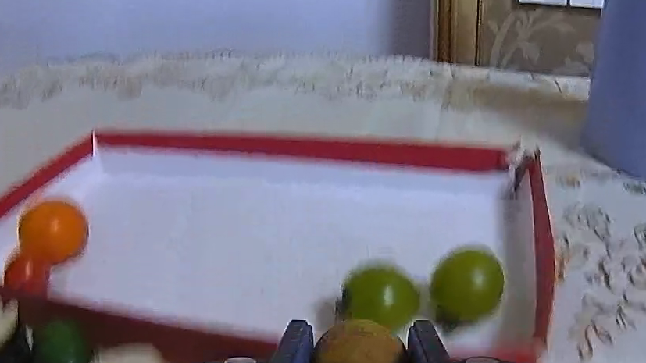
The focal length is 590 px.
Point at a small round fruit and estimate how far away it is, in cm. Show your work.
Location: (467, 282)
Edges: (467, 247), (467, 323)
Apparent size = 323 − 247 = 76 px
True size ≈ 3.3 cm
Distance from the camera = focal length × true size ÷ apparent size = 590 × 3.3 ÷ 76 = 25.6 cm
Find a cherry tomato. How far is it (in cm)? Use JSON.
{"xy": [24, 272], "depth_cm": 26.6}
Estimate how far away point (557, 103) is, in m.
0.558
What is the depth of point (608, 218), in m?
0.350
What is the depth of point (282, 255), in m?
0.317
